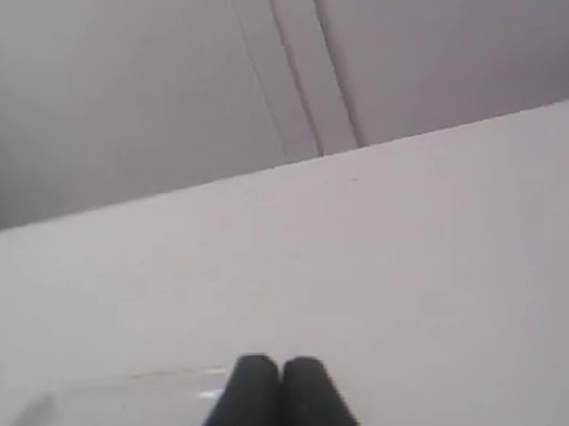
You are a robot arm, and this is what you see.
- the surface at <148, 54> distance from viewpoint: 119 cm.
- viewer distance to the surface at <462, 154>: 66 cm.
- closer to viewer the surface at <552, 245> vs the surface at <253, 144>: The surface at <552, 245>.
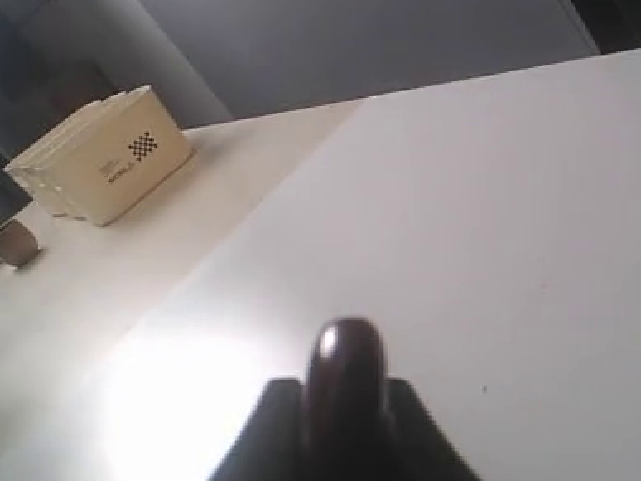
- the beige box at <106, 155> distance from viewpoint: 143 cm.
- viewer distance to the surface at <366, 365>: 11 cm.
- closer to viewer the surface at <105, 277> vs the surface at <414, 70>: The surface at <105, 277>.
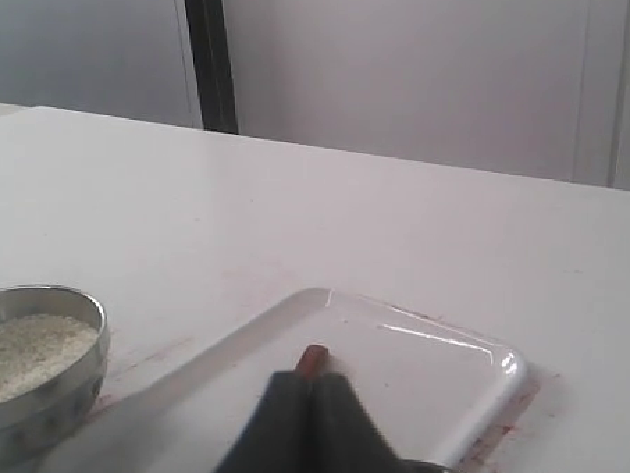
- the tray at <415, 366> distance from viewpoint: 45 cm.
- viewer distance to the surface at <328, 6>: 131 cm.
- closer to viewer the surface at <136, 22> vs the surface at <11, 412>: The surface at <11, 412>.
